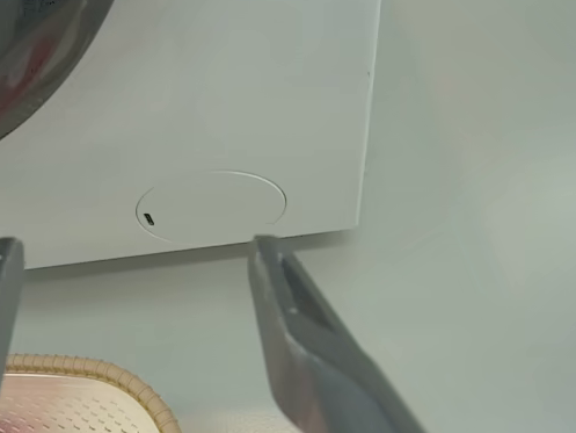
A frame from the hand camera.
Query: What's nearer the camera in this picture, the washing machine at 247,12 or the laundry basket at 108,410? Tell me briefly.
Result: The washing machine is closest.
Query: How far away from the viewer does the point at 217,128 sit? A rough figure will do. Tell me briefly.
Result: 15 inches from the camera.
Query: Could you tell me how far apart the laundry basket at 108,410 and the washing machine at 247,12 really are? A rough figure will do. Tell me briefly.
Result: ~10 inches
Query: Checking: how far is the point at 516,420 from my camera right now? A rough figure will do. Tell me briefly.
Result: The point at 516,420 sits about 18 inches away.
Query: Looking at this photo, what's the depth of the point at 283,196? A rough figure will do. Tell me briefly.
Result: About 18 inches.
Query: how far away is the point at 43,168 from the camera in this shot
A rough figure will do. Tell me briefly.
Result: It's about 15 inches away.
